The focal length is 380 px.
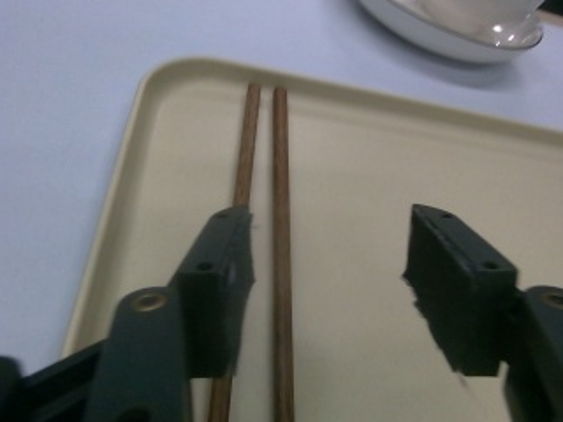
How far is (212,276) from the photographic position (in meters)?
0.07

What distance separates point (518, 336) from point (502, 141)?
0.21 meters

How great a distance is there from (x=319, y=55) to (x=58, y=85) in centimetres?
15.4

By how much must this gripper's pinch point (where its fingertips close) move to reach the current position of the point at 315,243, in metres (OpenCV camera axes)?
(0.001, 0.006, 0.046)

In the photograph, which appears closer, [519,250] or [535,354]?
[535,354]

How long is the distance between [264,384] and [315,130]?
0.412ft

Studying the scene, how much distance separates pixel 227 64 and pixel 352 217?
10.1 centimetres

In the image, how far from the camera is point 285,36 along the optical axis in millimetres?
255

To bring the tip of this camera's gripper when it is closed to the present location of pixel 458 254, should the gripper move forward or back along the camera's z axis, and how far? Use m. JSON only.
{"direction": "back", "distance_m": 0.039}

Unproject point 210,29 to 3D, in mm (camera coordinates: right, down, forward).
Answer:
(-44, -112, 236)

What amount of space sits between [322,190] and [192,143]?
0.206 feet

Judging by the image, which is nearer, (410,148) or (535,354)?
(535,354)

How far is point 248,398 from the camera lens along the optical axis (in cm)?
12.0

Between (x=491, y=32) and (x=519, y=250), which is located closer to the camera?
(x=519, y=250)

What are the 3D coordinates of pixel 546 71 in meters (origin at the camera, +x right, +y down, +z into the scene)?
(0.241, -0.127, 0.336)

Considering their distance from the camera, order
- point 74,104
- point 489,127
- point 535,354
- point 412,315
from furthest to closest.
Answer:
point 489,127 → point 74,104 → point 412,315 → point 535,354

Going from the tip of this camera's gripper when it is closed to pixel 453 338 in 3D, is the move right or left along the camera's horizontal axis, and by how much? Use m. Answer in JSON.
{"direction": "right", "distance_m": 0.021}

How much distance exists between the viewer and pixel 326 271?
153 mm

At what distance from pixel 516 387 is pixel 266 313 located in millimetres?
86

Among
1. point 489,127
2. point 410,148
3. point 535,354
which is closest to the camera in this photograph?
point 535,354

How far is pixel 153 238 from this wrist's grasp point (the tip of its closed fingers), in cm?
6.6

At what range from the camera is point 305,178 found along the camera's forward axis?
7.02 inches

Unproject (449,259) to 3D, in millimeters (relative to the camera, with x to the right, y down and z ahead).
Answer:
(33, 10, 75)

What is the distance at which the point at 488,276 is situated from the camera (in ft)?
0.22

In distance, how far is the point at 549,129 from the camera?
0.24 metres

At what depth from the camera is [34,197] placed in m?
0.14

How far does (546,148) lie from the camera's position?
0.813 feet
